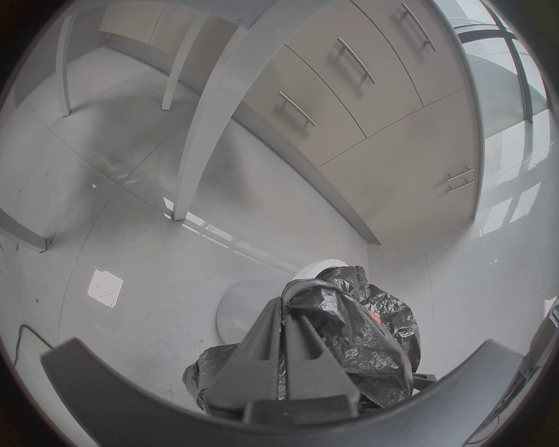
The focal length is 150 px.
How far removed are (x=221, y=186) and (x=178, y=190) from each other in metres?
0.20

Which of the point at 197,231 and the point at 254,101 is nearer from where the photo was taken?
the point at 197,231

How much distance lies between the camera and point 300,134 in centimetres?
48.1

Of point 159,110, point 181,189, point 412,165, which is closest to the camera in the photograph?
point 181,189

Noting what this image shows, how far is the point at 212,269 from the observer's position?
0.33 meters

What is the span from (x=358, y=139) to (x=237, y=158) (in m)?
0.42

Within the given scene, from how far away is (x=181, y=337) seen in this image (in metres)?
0.23

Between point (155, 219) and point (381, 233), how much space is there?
1091 millimetres

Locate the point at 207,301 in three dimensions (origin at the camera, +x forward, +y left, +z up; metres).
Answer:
(0.293, 0.159, -0.171)

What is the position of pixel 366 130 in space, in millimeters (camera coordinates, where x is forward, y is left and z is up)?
(406, -287, 311)

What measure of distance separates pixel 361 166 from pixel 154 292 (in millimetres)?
739

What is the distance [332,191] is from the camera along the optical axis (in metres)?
0.74

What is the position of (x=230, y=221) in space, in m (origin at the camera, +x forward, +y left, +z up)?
(0.393, 0.131, 0.008)

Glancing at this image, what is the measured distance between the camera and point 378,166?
1.648 ft

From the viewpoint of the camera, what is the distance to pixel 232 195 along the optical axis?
42.1 centimetres

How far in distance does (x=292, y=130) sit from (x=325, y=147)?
0.433 feet

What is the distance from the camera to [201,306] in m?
0.28

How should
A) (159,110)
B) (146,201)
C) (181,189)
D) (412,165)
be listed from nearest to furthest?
1. (181,189)
2. (146,201)
3. (159,110)
4. (412,165)

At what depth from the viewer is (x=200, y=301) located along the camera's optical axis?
0.28 m

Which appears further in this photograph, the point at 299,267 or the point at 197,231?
the point at 299,267

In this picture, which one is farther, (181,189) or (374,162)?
(374,162)

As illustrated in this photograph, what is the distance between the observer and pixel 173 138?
0.34 meters

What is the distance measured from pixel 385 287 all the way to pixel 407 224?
41.6 cm
